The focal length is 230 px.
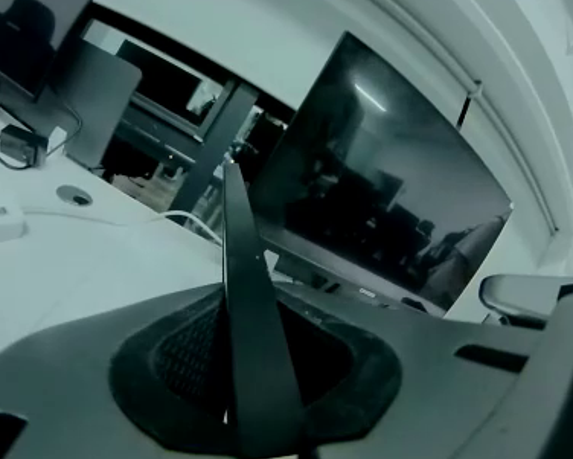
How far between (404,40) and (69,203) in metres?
1.137

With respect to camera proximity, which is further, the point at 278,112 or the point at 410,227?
the point at 278,112

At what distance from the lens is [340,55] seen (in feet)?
0.894

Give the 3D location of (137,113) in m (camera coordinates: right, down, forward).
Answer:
(-0.500, -0.379, 0.603)

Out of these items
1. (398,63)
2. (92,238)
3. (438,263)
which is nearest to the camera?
(92,238)

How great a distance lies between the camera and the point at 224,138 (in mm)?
687

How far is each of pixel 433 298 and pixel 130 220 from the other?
0.673 metres

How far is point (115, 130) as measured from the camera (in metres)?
0.340

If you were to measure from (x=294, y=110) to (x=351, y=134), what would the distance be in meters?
0.438

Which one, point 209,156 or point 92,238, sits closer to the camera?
point 92,238

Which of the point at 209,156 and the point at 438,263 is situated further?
the point at 209,156

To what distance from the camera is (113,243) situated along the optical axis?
286mm

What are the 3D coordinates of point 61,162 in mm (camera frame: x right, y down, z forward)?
(-455, -113, 318)

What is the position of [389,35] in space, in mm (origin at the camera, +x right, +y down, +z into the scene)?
(424, -682, 649)

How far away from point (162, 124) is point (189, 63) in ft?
0.769

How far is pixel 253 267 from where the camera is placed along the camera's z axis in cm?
10.1

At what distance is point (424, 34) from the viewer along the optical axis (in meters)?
0.646

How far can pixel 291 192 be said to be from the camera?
341 mm

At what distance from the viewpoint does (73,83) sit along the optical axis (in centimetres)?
27.5

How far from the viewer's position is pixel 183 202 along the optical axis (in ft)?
2.428

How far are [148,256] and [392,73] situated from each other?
0.477 meters

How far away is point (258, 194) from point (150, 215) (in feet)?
0.832

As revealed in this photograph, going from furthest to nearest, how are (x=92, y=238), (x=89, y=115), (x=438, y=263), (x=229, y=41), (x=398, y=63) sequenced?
(x=398, y=63), (x=229, y=41), (x=438, y=263), (x=89, y=115), (x=92, y=238)
